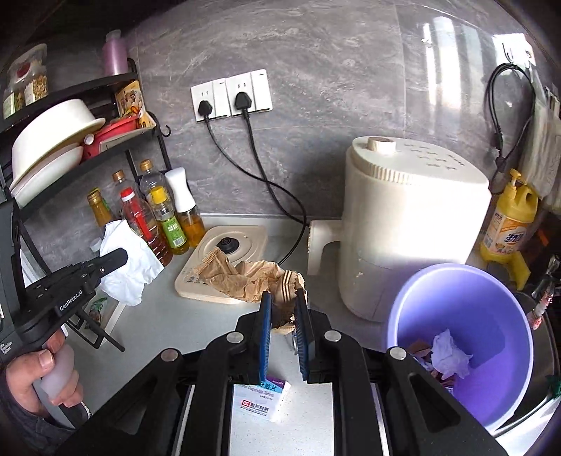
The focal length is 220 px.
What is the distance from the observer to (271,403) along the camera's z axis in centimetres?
22.0

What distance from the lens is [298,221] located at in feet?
1.623

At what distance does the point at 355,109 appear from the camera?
0.325 m

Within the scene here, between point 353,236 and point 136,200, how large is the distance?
449 millimetres

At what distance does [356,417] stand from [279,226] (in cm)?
48.4

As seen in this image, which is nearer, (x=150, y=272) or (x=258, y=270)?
(x=258, y=270)

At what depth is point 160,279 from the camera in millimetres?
455

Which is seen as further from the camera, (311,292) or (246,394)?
(311,292)

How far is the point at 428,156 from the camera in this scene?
0.217m

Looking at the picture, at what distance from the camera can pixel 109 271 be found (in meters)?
0.142

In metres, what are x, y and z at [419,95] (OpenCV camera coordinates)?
(0.256, -0.265, 0.265)

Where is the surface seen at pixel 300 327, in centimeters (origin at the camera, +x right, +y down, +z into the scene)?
(0.9, 3.8, 8.8)

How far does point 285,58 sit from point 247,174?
0.261 m

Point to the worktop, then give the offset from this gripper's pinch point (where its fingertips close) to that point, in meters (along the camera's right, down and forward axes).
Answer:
(168, 316), offset (-0.223, 0.114, 0.241)

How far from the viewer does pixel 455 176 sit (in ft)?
0.549

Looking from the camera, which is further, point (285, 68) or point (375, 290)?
point (285, 68)

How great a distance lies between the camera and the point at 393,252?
220 millimetres

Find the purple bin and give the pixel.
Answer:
[491, 309]

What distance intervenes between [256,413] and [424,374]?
0.250m
